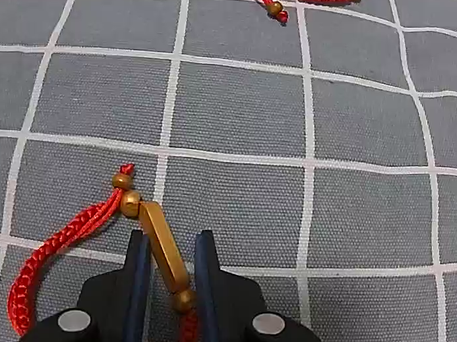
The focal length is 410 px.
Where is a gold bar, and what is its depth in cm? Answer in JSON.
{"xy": [152, 220], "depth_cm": 11.7}
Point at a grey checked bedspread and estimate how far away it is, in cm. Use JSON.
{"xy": [448, 166], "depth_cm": 13.0}
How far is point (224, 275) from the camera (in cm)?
9.0
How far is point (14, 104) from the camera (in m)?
0.142
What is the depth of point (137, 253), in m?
0.097
